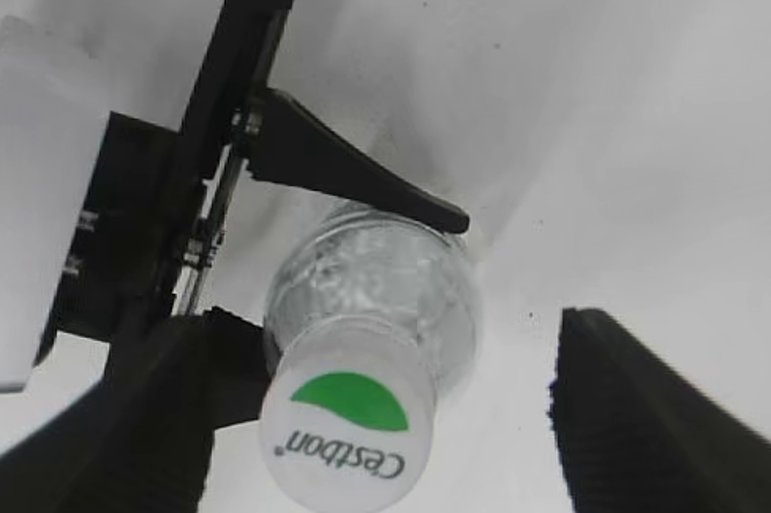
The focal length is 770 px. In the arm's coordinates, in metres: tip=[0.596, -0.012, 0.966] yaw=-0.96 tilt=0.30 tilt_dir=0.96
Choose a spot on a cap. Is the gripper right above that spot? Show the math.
Cap: pixel (348, 420)
Spot straight below the gripper: (397, 331)
Gap right in the picture ≈ -0.008 m
Gap up in the picture ≈ -0.013 m
Picture right, in the arm's axes = (cos(yaw), sin(yaw)) = (cos(-0.96), sin(-0.96)) = (0.574, -0.819)
Picture up, in the arm's axes = (-sin(yaw), cos(yaw)) = (0.819, 0.574)
Move = gap right × picture right + gap up × picture up = -0.008 × (0.574, -0.819) + (-0.013) × (0.819, 0.574) = (-0.015, -0.001) m
Goal = tip + move = (0.596, -0.012) + (-0.015, -0.001) = (0.581, -0.013) m
Length of the move = √((-0.015)² + (-0.001)²) = 0.015 m
Lined up (within 0.02 m)? 0.015 < 0.02, so yes
